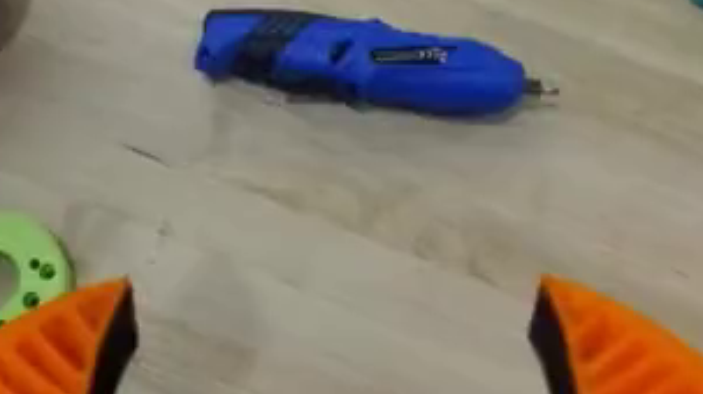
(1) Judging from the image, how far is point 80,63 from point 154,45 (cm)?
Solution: 5.0
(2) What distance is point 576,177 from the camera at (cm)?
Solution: 57.0
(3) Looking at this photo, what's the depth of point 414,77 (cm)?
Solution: 53.6
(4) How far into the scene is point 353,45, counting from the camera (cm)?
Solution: 53.7
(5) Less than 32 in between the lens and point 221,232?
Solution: Yes.
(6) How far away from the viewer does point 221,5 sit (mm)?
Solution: 586
